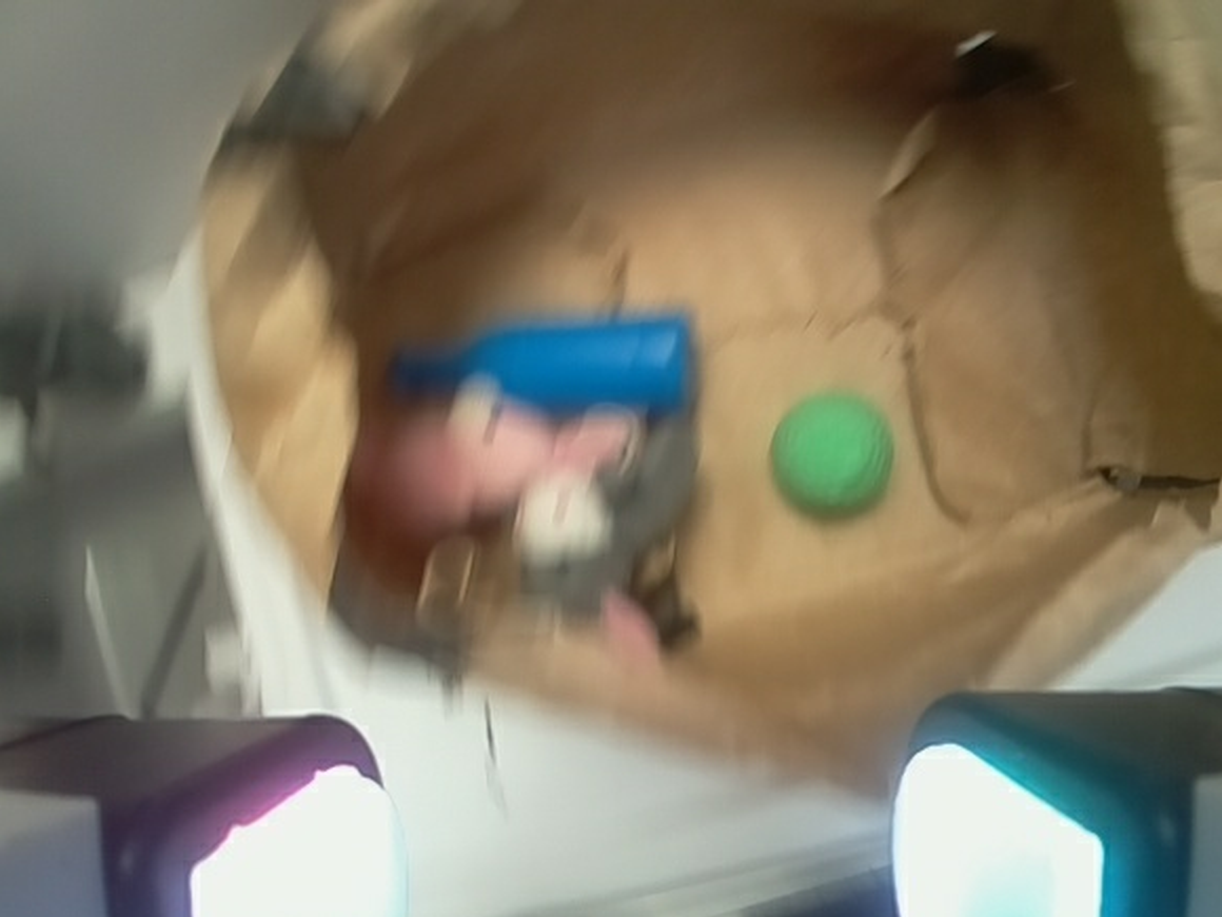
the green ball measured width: 1.7 in.
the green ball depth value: 9.8 in.
